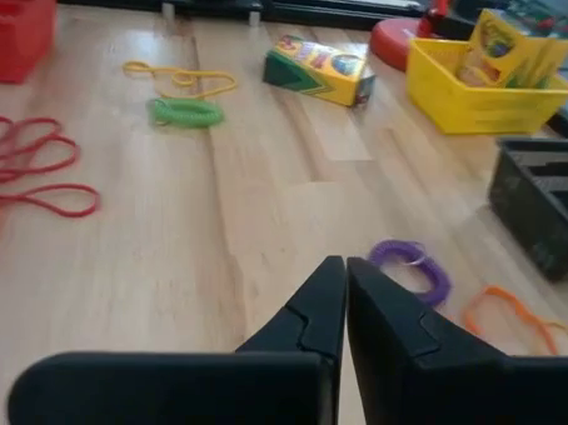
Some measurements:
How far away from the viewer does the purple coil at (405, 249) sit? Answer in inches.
10.6 in
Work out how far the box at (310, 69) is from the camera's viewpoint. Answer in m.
0.403 m
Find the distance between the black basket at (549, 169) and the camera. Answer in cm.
33.7 cm
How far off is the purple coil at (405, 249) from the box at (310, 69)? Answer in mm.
221 mm
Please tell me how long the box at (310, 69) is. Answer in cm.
11.4 cm
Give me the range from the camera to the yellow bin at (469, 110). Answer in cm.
38.6 cm
